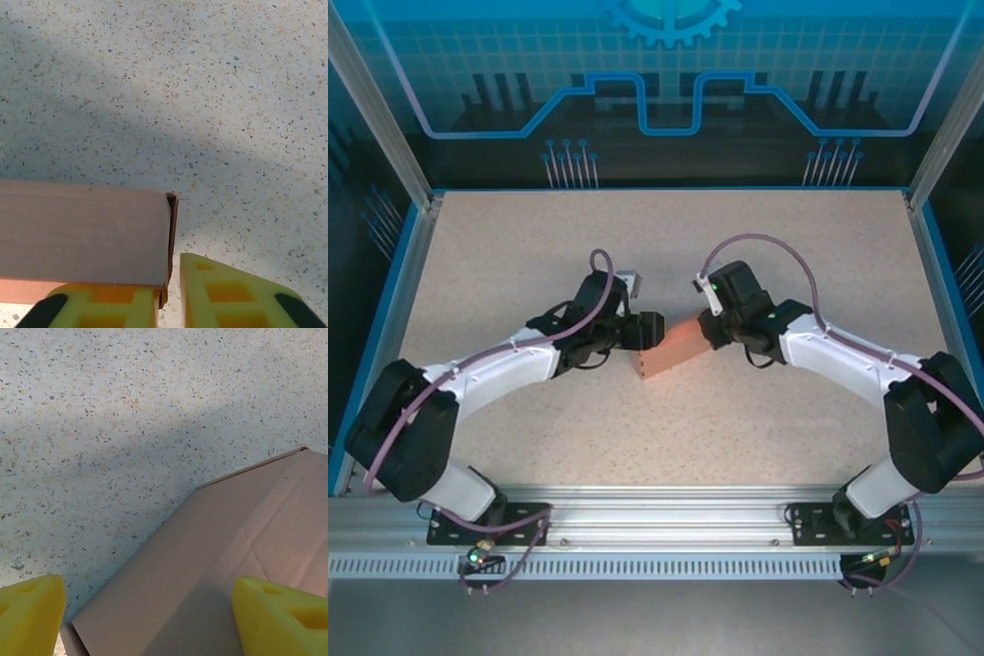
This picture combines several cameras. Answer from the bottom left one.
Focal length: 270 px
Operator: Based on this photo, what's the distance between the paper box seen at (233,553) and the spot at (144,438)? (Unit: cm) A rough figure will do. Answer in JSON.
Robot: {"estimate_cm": 14}
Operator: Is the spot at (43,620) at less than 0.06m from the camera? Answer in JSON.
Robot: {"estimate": false}
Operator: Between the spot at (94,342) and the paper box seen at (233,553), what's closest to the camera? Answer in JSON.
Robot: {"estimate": "paper box seen at (233,553)"}
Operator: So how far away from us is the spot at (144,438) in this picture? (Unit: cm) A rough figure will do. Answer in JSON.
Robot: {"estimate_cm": 23}
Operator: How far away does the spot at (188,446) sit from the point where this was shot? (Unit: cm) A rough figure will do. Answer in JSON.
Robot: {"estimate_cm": 25}
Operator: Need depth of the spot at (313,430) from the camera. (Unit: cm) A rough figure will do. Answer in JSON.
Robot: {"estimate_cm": 33}
